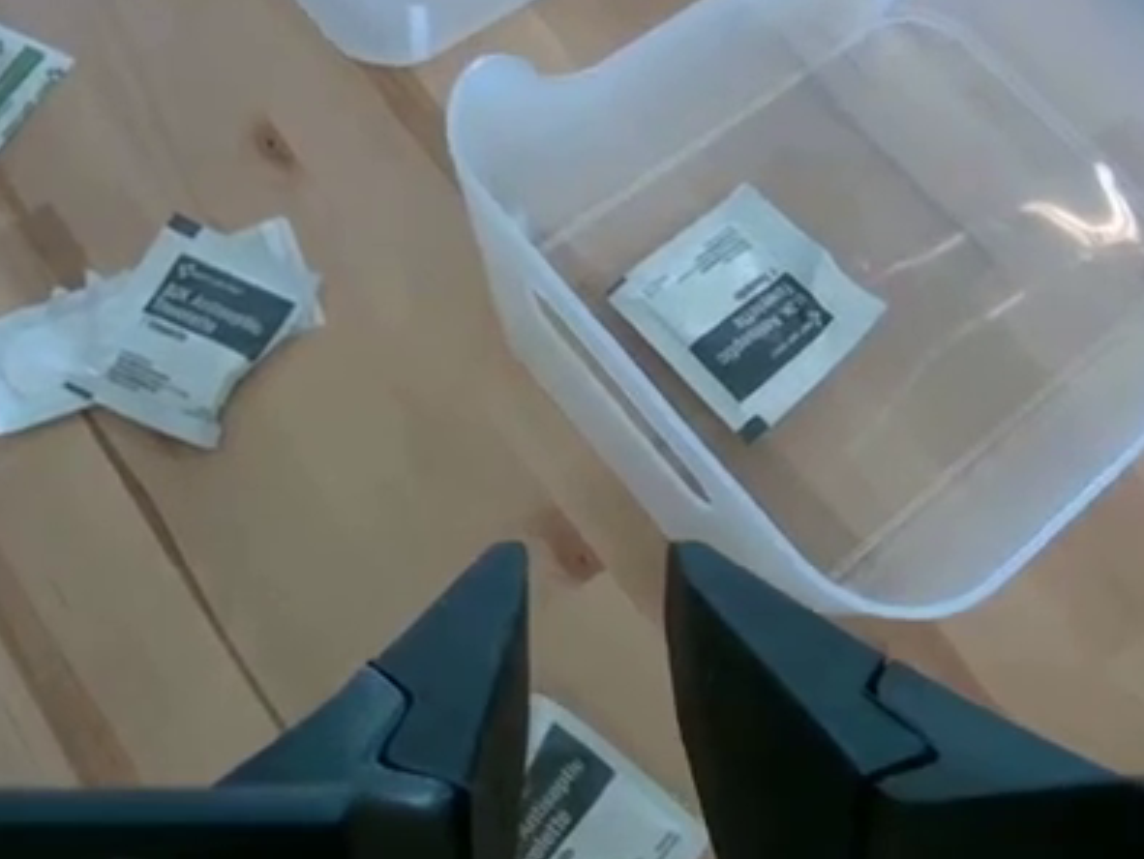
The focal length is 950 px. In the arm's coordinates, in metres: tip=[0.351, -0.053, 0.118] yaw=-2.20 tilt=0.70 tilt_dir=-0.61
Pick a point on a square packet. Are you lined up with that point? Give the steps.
Square packet: at (744, 303)
Spot straight below the gripper: (583, 685)
Gap right in the image ≈ 0.045 m
Gap up in the image ≈ 0.100 m
Image right, in the arm's axes = (cos(yaw), sin(yaw)) = (cos(-2.20), sin(-2.20)) = (-0.589, -0.808)
Image up, in the arm's axes = (-sin(yaw), cos(yaw)) = (0.808, -0.589)
Move = gap right × image right + gap up × image up = 0.045 × (-0.589, -0.808) + 0.100 × (0.808, -0.589) = (0.054, -0.095) m
Goal = tip + move = (0.351, -0.053) + (0.054, -0.095) = (0.405, -0.148) m
Length of the move = √(0.054² + (-0.095)²) = 0.109 m
Lined up (within 0.02 m)? 0.109 ≥ 0.02, so no
